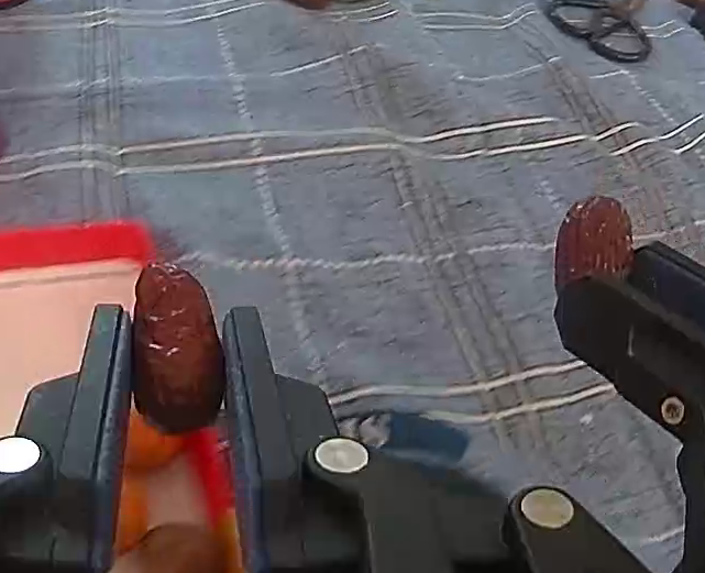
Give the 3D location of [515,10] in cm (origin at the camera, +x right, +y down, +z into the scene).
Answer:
(14.0, -21.1, 50.5)

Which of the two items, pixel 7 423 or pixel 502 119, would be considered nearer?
pixel 7 423

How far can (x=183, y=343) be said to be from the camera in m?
0.11

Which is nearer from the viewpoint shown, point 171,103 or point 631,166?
point 171,103

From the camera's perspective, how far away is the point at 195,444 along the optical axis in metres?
0.22

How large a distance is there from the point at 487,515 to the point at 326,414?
28 millimetres

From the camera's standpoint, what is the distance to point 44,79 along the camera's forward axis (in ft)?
1.15

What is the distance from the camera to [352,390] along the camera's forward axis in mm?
260

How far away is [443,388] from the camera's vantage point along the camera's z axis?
0.27 m

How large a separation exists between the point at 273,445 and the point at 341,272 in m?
0.21

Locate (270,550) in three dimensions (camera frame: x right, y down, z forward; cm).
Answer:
(-0.8, 3.1, 7.6)

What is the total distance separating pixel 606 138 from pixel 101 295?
31.8 cm

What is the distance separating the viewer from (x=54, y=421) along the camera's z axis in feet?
0.28

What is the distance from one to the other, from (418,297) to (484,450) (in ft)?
0.26

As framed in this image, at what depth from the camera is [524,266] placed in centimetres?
32.3

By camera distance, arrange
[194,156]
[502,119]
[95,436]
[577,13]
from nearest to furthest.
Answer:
[95,436] → [194,156] → [502,119] → [577,13]

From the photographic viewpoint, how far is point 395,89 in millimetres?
384

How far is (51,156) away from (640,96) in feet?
1.31

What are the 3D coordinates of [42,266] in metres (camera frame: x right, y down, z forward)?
(-0.124, -0.005, 0.254)

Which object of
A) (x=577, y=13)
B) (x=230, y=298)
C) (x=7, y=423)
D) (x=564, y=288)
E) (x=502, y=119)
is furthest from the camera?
(x=577, y=13)

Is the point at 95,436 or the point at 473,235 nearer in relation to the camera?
the point at 95,436

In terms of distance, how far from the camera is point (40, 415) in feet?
0.29

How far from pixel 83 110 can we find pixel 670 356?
1.048ft
